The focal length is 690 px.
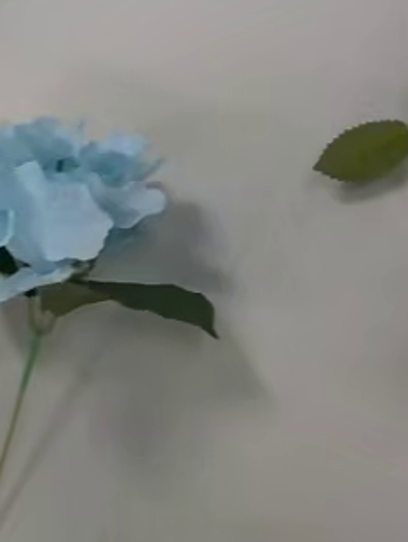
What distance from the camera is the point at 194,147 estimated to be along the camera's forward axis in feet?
1.346

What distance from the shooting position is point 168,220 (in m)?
0.405

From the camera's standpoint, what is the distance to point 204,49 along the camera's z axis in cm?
42.9

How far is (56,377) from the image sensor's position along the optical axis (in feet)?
1.375

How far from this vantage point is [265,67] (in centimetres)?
39.8

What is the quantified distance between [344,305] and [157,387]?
0.113 metres

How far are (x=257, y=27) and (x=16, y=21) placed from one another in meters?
0.246

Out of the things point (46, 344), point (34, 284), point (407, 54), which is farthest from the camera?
point (46, 344)

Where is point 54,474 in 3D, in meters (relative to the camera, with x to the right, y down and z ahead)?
(-0.088, 0.121, 0.397)

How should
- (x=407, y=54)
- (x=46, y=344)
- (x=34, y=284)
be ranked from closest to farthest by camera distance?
(x=34, y=284)
(x=407, y=54)
(x=46, y=344)

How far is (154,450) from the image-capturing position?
1.193ft

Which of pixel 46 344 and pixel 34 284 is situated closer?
pixel 34 284

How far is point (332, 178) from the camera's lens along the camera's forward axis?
35.2 centimetres

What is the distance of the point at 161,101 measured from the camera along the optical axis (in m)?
0.438

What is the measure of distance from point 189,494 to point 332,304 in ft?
0.393

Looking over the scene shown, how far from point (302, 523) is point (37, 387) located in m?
0.195

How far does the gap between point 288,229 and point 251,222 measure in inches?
0.91

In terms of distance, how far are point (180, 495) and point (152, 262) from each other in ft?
0.439

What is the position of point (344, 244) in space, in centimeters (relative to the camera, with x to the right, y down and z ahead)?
(6.8, -1.2, 33.7)

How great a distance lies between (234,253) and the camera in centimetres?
37.2

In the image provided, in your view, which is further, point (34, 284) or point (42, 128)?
point (42, 128)

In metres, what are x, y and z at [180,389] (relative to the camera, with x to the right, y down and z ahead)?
(-0.013, 0.064, 0.366)
